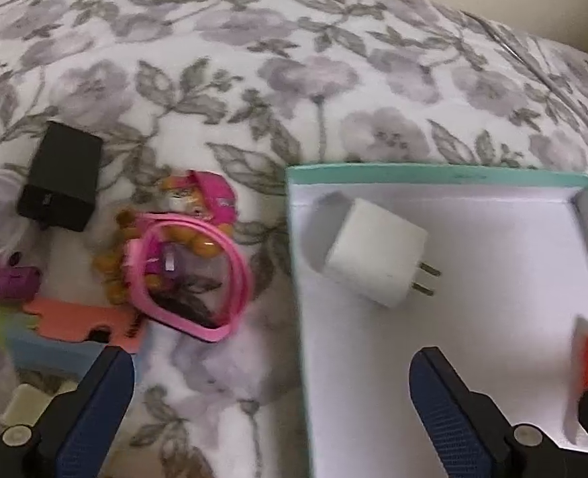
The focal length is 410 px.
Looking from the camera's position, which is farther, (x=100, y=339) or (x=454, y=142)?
(x=454, y=142)

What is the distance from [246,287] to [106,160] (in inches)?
4.93

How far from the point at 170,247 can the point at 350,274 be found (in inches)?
3.38

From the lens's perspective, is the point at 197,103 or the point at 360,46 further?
the point at 360,46

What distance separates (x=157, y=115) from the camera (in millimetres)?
251

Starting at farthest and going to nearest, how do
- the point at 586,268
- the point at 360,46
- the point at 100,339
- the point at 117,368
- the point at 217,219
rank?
the point at 360,46
the point at 586,268
the point at 217,219
the point at 100,339
the point at 117,368

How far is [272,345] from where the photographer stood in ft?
0.649

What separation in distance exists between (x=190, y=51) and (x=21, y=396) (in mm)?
255

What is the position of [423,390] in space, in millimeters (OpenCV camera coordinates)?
(37, 42, 106)

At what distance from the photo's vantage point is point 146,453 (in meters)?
0.166

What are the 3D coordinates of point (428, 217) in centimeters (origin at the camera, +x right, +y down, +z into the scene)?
(8.0, -1.3, 23.7)

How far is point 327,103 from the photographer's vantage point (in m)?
0.270

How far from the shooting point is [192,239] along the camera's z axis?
0.193 m

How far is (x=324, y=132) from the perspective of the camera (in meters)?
0.259

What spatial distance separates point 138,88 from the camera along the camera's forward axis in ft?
0.853

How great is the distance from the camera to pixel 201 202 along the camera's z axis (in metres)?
0.192

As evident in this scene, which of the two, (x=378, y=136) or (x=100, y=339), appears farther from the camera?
(x=378, y=136)

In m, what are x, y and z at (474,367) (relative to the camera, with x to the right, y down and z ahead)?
(0.099, 0.069, 0.201)

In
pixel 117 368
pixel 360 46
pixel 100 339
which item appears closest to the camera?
pixel 117 368

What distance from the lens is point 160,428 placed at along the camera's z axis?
0.173 meters

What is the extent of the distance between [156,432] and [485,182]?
23.2cm

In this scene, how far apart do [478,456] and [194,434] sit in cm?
14.0

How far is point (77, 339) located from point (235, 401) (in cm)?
7.9
